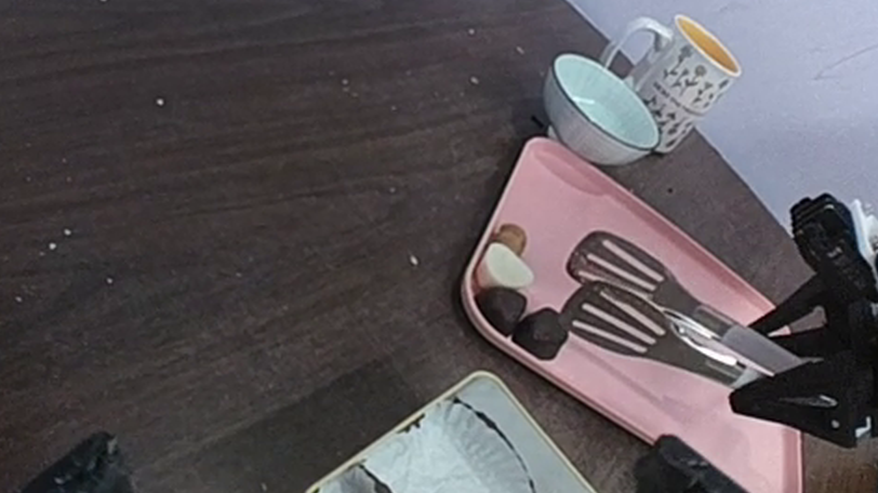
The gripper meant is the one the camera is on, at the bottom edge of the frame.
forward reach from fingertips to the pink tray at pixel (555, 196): 34.9 cm
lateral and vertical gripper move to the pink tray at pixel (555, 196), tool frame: Right: 12.9 cm, down: 13.4 cm
